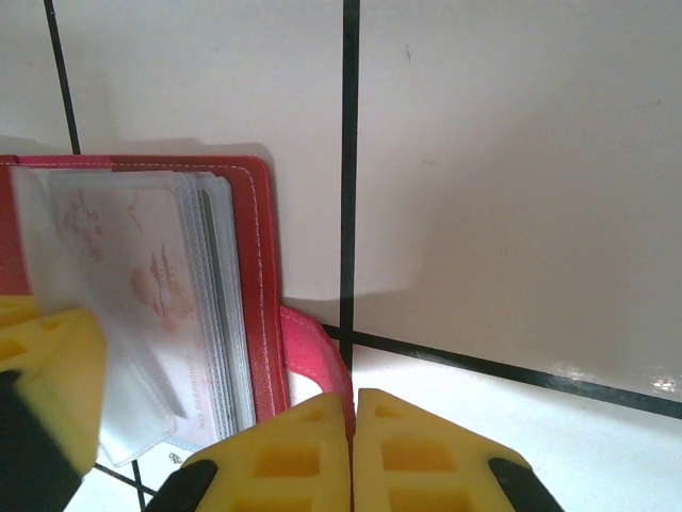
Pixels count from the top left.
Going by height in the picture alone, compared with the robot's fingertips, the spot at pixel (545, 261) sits higher.
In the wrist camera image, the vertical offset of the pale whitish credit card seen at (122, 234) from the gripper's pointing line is 26 millimetres up.
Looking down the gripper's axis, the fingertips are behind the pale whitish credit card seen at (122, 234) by 42 millimetres.
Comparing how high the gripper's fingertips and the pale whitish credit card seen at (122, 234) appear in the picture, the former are lower.
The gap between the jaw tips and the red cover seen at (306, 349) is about 30 millimetres.
